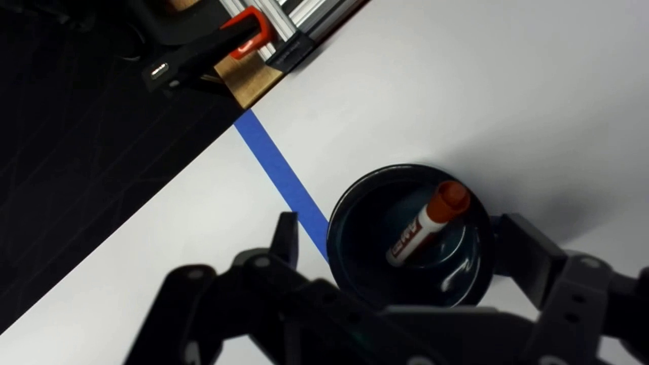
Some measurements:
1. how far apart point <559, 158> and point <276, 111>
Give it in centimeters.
23.3 centimeters.
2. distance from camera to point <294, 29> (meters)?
0.286 meters.
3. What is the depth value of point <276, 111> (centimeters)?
33.9 centimeters.
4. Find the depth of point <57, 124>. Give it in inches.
59.7 inches.
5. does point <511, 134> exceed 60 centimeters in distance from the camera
No.
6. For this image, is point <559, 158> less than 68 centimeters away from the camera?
Yes.
